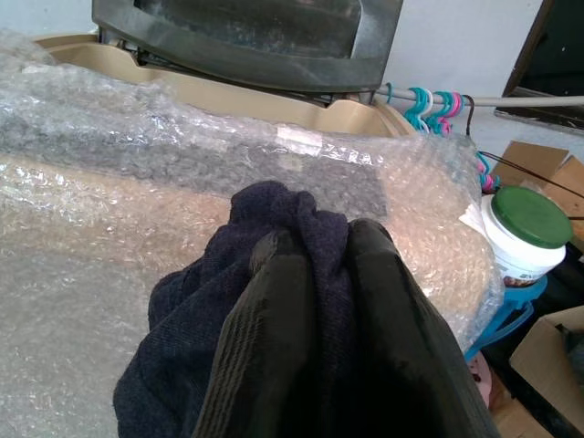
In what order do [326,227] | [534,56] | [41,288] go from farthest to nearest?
[534,56], [41,288], [326,227]

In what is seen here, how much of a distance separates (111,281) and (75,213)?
0.051 metres

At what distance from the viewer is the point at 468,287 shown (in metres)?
0.275

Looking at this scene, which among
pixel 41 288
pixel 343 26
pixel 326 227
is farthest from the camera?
pixel 343 26

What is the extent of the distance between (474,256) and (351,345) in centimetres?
25.2

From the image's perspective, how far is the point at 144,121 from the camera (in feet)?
0.882

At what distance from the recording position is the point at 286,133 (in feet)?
0.961

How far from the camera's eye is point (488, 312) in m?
0.288

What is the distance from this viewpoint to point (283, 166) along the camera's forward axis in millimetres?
284

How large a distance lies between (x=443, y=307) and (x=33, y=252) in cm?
28.6

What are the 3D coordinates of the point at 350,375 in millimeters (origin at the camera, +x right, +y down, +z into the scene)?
(10, 27, 61)

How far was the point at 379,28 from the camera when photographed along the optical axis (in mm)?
552

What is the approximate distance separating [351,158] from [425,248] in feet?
0.307

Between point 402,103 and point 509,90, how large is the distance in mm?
367

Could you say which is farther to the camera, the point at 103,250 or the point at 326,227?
the point at 103,250

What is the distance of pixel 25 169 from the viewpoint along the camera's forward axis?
23.8 centimetres

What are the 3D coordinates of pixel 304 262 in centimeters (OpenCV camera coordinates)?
(0.3, 0.9, 7.1)

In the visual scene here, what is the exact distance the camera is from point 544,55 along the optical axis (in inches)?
32.66

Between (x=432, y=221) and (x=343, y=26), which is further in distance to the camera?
(x=343, y=26)

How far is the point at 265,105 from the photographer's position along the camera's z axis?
59.6 centimetres

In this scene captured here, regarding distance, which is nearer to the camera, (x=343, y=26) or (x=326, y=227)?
(x=326, y=227)

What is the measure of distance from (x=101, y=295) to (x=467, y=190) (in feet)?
0.986

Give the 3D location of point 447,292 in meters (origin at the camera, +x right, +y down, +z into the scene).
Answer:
(0.115, 0.057, 0.271)
